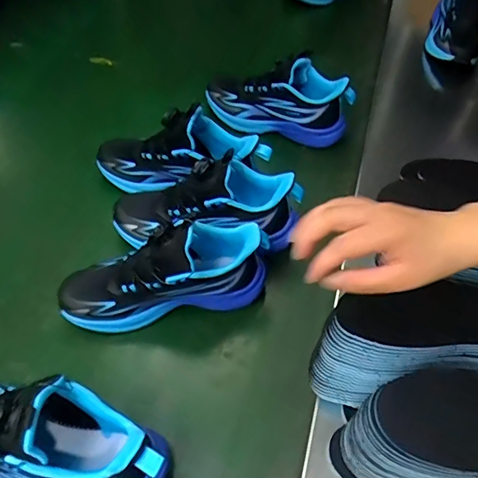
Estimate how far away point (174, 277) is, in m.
0.500
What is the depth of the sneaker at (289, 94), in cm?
73.4
